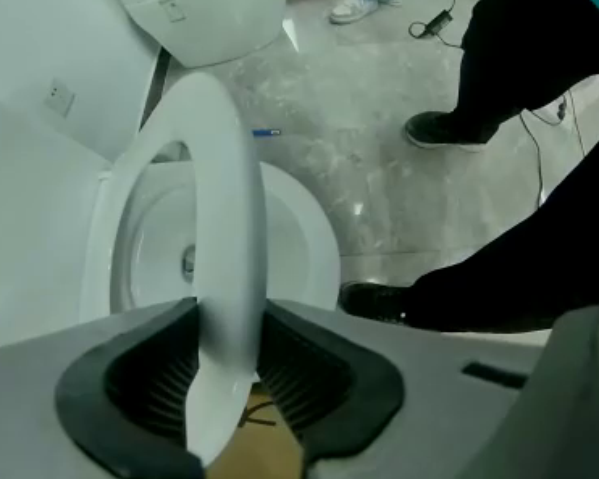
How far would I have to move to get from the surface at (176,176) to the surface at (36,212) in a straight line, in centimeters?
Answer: 24.7 centimeters
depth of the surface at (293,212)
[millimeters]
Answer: 359 millimeters
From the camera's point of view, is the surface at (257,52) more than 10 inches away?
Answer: Yes
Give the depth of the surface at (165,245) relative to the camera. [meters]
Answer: 0.477 meters
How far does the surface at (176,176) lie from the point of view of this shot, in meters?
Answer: 0.392 meters
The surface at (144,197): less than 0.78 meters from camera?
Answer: Yes
